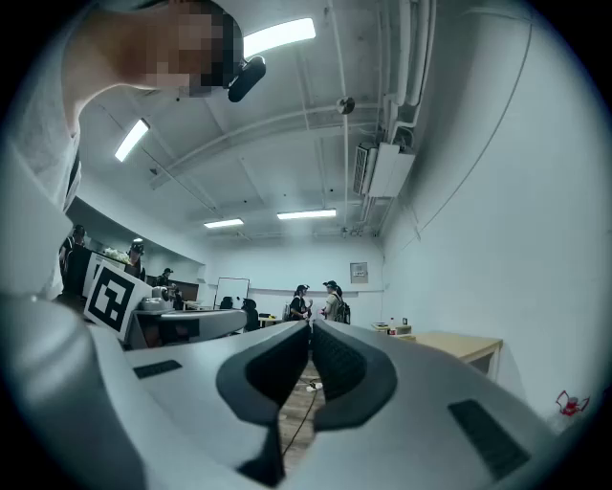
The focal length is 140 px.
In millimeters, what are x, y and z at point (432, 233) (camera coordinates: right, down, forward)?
(1683, -230, 1590)

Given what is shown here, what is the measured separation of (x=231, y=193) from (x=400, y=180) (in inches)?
141.44

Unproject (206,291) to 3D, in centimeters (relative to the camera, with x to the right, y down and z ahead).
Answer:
(-360.6, 146.1, 436.0)

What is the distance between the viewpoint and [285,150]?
7.347ft

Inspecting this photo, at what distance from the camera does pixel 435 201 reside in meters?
1.472

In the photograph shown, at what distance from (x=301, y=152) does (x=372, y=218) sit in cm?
236.2

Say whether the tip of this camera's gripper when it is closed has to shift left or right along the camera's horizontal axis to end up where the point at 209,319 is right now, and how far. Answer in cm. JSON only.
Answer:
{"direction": "left", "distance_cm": 10.8}

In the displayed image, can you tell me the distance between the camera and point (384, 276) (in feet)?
11.516

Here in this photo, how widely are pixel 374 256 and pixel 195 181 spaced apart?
16.413 ft

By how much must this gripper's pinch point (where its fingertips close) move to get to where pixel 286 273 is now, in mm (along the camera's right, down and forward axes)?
(-628, 621, 3995)

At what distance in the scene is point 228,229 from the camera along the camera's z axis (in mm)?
4396

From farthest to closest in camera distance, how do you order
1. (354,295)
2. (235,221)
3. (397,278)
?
(354,295), (235,221), (397,278)

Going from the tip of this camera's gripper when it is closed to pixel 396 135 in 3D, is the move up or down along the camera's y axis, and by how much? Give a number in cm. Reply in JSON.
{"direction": "up", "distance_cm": 153.5}

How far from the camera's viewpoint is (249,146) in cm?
202.6

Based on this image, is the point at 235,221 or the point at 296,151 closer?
the point at 296,151

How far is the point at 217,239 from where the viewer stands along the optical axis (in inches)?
195.02

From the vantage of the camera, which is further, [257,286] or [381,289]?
[257,286]

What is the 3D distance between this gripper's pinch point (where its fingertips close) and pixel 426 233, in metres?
2.376

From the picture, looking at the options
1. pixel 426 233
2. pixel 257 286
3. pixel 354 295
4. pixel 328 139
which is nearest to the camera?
pixel 426 233

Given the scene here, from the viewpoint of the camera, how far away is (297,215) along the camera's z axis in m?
2.949

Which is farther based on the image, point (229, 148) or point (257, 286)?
point (257, 286)

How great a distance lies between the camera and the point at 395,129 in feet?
3.922

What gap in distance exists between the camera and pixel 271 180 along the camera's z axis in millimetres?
2858

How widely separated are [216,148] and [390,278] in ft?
15.261

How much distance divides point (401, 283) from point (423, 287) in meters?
0.808

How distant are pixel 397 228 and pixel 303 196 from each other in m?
2.211

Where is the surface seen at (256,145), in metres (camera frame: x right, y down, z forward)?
(-0.859, -1.734, 2.021)
